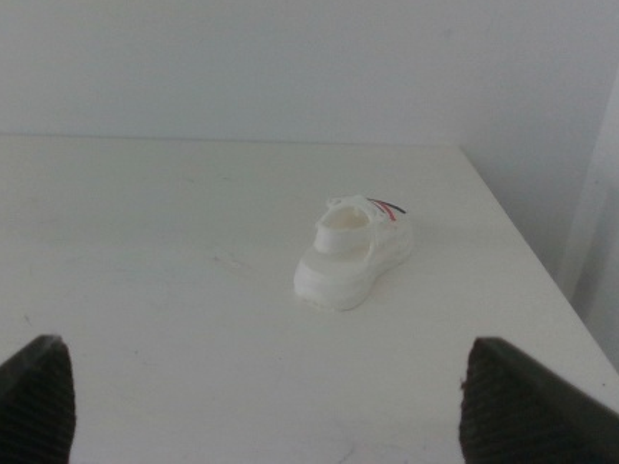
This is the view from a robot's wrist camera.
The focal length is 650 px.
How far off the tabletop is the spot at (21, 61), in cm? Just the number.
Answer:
7.4
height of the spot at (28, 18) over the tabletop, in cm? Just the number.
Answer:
11.4
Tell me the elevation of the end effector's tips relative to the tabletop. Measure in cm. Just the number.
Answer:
15.8
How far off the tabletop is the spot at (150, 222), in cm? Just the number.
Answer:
0.0
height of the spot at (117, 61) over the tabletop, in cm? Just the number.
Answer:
7.7
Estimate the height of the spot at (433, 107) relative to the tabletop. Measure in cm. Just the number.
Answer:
3.9
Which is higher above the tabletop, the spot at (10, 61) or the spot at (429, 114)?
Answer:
spot at (10, 61)
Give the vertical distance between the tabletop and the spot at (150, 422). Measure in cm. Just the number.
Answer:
0.0
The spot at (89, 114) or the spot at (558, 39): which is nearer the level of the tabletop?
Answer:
spot at (89, 114)
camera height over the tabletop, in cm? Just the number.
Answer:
24.2
